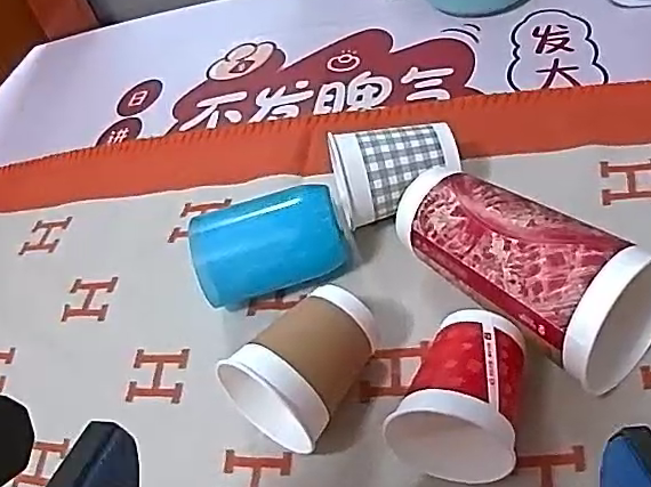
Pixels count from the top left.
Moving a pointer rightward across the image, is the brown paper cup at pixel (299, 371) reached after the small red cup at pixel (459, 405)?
no
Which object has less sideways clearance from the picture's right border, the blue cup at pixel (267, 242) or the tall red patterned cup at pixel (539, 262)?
the tall red patterned cup
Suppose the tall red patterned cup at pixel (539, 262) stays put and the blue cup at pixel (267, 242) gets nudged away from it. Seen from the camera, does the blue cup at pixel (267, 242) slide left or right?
left
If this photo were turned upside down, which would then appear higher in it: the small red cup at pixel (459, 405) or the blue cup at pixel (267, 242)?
the small red cup
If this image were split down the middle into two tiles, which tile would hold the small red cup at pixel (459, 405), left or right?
right
